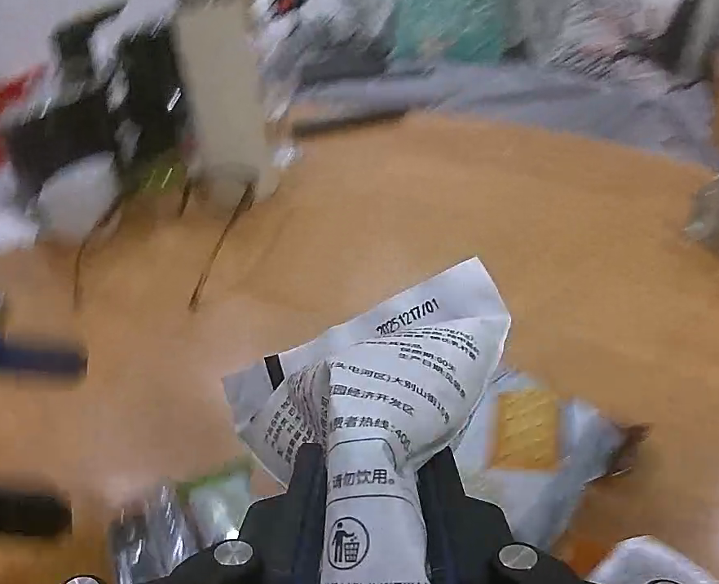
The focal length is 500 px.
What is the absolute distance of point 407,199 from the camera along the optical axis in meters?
0.43

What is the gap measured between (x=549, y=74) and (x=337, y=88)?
600 millimetres

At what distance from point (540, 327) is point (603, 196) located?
0.20m

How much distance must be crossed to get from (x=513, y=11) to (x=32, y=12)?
1603 mm

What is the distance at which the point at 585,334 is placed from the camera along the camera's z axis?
270 millimetres

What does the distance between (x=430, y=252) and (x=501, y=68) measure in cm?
119.7

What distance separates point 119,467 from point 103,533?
39mm

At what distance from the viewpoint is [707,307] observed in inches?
10.92

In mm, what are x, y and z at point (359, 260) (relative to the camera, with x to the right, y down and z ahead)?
(0, -22, 355)

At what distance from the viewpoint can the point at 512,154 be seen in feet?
1.64

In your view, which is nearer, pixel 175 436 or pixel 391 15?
pixel 175 436

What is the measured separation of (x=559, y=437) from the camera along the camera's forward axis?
16.8 centimetres

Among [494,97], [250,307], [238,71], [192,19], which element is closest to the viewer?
[250,307]

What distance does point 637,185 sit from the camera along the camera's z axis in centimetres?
42.9

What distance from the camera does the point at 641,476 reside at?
190 millimetres

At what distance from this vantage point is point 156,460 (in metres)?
0.23

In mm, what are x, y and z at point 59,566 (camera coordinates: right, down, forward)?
(-141, 124, 177)

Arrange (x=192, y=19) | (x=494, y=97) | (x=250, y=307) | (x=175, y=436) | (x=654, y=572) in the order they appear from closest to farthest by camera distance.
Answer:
1. (x=654, y=572)
2. (x=175, y=436)
3. (x=250, y=307)
4. (x=192, y=19)
5. (x=494, y=97)

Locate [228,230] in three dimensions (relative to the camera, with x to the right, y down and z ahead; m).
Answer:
(-0.111, -0.053, 0.417)

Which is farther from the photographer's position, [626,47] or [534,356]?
[626,47]

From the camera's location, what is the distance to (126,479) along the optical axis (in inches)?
8.59

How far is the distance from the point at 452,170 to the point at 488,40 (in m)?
1.15

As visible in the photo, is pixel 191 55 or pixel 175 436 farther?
pixel 191 55
